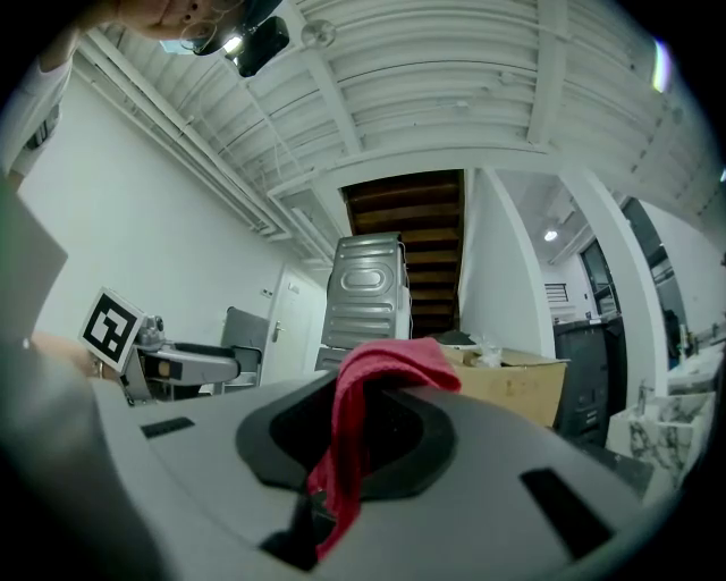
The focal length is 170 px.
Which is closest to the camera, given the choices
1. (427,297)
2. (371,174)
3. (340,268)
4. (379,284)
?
(379,284)

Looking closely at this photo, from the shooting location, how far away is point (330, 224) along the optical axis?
2220mm

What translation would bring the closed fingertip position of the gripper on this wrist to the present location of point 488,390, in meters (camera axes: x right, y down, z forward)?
(0.500, 0.317, 0.372)

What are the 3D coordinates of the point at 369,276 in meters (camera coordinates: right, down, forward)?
(0.103, -0.090, 1.127)

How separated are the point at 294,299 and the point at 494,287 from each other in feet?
9.233

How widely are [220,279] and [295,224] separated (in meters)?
1.140

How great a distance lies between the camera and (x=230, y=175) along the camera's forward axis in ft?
4.347

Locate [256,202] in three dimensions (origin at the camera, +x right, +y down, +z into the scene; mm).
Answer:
(-1098, -995, 1680)

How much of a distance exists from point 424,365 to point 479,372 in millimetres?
647

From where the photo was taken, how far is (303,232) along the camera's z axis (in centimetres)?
220.3

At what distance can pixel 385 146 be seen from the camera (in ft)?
4.291

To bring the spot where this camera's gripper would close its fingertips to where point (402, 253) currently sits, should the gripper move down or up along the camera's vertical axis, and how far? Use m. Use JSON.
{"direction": "up", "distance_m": 0.315}

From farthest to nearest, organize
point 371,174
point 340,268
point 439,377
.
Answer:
point 371,174 > point 340,268 > point 439,377

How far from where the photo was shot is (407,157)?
3.945 feet

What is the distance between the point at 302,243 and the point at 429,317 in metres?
2.272

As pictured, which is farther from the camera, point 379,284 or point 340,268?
point 340,268

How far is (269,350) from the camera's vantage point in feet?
7.616

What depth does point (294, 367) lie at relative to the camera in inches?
109.36

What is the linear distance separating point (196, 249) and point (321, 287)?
8.284 ft

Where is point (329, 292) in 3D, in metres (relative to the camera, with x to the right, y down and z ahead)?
(-0.168, 0.016, 1.182)

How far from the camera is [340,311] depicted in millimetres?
1102

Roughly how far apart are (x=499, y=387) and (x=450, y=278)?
1.757 metres

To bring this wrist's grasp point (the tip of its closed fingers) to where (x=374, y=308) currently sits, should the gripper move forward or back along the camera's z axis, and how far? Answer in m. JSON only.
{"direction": "forward", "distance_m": 0.929}

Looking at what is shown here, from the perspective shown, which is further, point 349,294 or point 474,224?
point 474,224

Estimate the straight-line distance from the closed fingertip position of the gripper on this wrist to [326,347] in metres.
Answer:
1.011

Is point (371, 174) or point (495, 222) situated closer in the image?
point (495, 222)

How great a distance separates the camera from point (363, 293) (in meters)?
1.097
